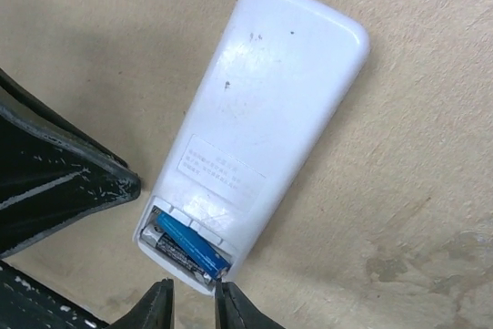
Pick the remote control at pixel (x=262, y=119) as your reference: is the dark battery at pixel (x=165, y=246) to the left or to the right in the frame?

left

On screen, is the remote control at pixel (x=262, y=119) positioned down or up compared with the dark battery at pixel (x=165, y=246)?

up

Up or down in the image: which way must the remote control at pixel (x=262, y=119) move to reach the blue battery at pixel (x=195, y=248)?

down

